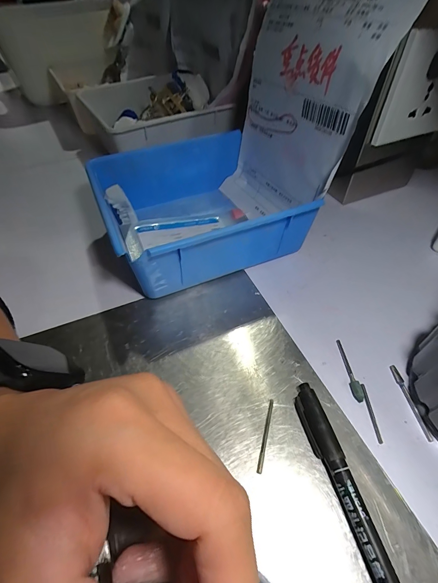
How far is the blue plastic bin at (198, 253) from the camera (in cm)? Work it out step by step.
Opposite edges: (129, 266), (322, 200)
Real span ~ 19.2 cm
Span in the image = sqrt((322 - 129)**2 + (266 - 200)**2) = 204 px
Focal length ~ 300 px
Distance from the camera = focal length * real span / span in the image = 300 * 19.2 / 204 = 28.2 cm
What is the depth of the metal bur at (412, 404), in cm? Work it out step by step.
Opposite edges: (391, 365), (432, 441)
Real span ~ 5.7 cm
Span in the image = sqrt((432 - 391)**2 + (441 - 365)**2) = 86 px
Distance from the camera = focal length * real span / span in the image = 300 * 5.7 / 86 = 19.9 cm
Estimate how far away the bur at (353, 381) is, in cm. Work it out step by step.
Opposite edges: (338, 339), (361, 402)
Real span ~ 4.8 cm
Span in the image = sqrt((361 - 338)**2 + (402 - 339)**2) = 67 px
Distance from the camera = focal length * real span / span in the image = 300 * 4.8 / 67 = 21.5 cm
